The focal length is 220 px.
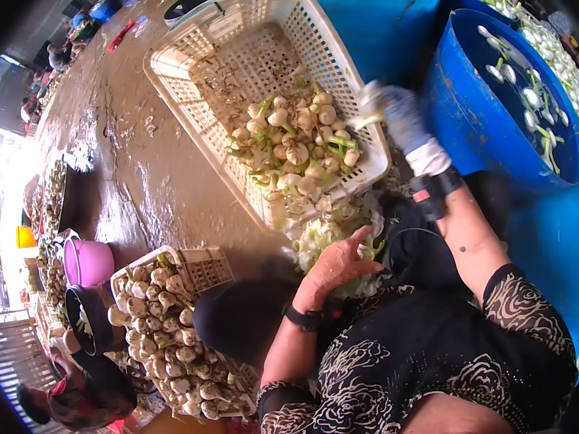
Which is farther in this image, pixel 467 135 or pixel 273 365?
pixel 467 135

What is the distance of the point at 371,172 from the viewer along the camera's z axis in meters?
0.504

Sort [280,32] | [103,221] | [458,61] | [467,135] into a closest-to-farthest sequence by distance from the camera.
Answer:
[458,61] < [467,135] < [280,32] < [103,221]

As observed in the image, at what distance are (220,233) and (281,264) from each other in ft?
0.834

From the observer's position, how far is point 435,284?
30.9 cm

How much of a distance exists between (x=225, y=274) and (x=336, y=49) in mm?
700

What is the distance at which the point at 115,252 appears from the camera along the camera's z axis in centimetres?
80.8

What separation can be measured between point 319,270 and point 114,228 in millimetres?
1015

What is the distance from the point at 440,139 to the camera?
1.634 feet

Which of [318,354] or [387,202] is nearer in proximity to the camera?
[318,354]

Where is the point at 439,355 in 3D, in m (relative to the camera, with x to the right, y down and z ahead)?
(0.167, 0.157, 0.169)

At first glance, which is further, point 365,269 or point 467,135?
point 467,135

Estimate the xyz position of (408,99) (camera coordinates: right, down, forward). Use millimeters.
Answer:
(171, -171, 255)

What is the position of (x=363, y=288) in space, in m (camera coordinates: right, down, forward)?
(0.232, 0.225, 0.643)

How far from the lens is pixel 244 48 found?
1.656ft

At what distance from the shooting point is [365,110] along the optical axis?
0.312m

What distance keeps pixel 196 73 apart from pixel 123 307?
69.4 cm

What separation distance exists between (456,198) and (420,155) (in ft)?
0.279

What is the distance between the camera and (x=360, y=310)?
37.1cm

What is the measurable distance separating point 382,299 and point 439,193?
22.1 cm

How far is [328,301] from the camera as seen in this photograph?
1.109ft

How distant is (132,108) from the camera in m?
0.905

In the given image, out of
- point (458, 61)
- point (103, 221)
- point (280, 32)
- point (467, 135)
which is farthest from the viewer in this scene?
point (103, 221)
